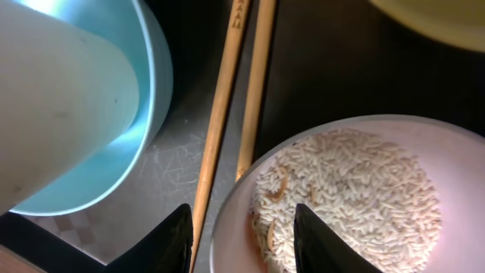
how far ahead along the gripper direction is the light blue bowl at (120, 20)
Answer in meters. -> 0.067m
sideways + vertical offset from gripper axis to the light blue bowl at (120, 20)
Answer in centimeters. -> left by 6.2cm / up by 7.3cm
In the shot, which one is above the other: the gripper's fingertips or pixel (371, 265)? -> the gripper's fingertips
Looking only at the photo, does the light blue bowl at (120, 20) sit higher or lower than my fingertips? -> higher
